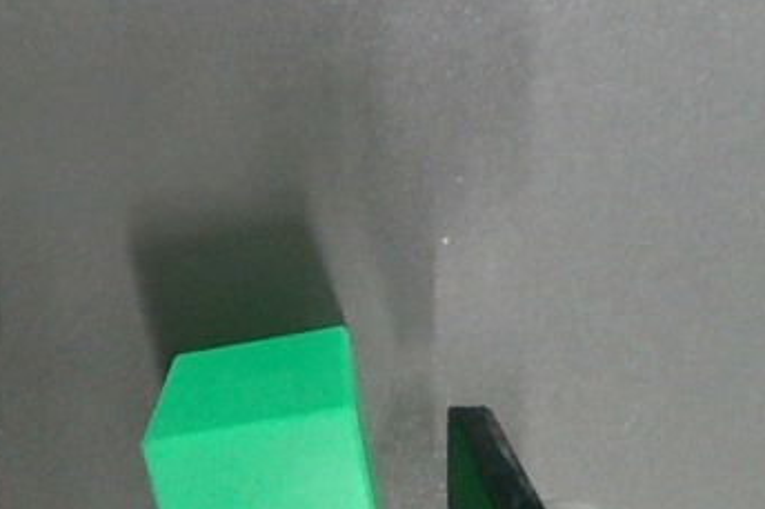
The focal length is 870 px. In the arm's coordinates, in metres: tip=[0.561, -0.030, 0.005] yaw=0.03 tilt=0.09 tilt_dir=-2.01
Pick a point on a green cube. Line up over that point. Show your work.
Green cube: pixel (270, 476)
Going straight down, the gripper lands at: (221, 473)
Error right in the image ≈ 0.010 m
Error up in the image ≈ 0.015 m
Image right, in the arm's axes = (cos(yaw), sin(yaw)) = (cos(0.03), sin(0.03)) = (1.000, 0.030)
Image up, in the arm's axes = (-sin(yaw), cos(yaw)) = (-0.030, 1.000)
Move = error right × image right + error up × image up = 0.010 × (1.000, 0.030) + 0.015 × (-0.030, 1.000) = (0.010, 0.015) m
New position = tip + move = (0.561, -0.030) + (0.010, 0.015) = (0.571, -0.015) m
Length of the move = √(0.010² + 0.015²) = 0.018 m
Lined up before the move (within 0.02 m)? 0.018 < 0.02, so yes
